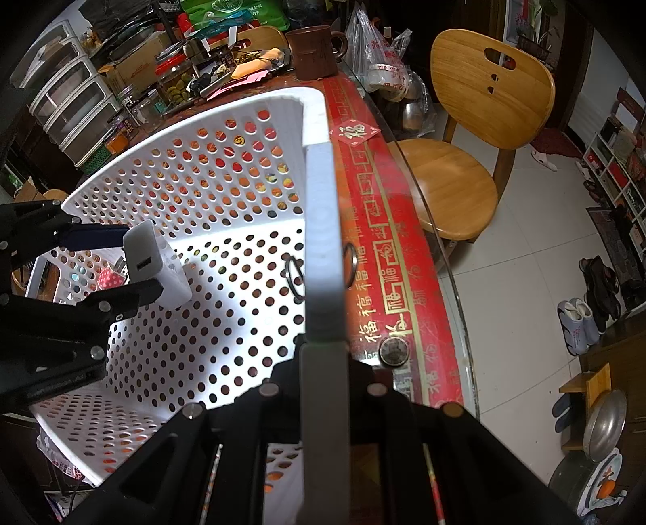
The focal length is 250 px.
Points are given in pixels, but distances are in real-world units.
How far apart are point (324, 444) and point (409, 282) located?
16.4 cm

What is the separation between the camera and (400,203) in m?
0.222

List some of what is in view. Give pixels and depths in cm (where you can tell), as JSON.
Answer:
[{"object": "red patterned table", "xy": [376, 226], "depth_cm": 21.6}, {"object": "charger", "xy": [156, 259], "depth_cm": 14.0}, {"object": "wooden chair", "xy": [477, 133], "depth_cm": 57.4}, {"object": "brown mug", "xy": [315, 53]}]

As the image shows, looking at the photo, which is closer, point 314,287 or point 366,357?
point 314,287

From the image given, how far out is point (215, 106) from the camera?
1.332ft

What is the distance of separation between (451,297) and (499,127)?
692 millimetres

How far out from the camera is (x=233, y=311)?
0.193 m

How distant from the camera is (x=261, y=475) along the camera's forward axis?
4.8cm

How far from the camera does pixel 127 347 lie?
0.641ft

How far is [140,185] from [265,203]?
0.395ft

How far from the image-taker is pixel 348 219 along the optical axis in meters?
0.224

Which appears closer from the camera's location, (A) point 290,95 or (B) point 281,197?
(A) point 290,95

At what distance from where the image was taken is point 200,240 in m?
0.229

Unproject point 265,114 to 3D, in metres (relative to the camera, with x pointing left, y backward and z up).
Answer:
(0.034, -0.130, 0.104)

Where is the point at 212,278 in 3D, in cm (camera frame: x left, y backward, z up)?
(9.8, -21.2, -0.1)

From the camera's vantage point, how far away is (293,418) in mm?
70

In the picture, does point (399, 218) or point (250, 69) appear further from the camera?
point (250, 69)

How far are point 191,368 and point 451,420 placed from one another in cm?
19.1
